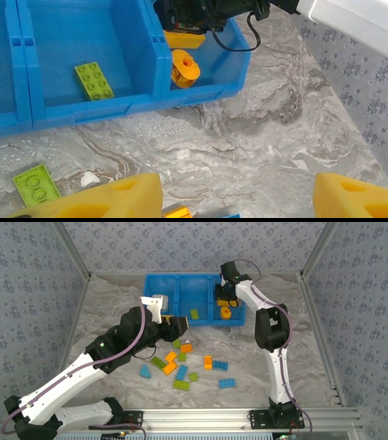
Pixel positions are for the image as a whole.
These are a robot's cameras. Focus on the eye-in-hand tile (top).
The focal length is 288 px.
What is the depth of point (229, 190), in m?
0.446
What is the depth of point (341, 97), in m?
0.802
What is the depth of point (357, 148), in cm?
65.4
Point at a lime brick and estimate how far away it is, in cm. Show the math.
Pixel: (94, 81)
Edges: (83, 87), (104, 77)
Size in the image = √((104 − 83)² + (87 − 77)²) = 23 px
Actual size ≈ 3.2 cm
Depth = focal length × actual size / size in the image = 288 × 3.2 / 23 = 40.1 cm
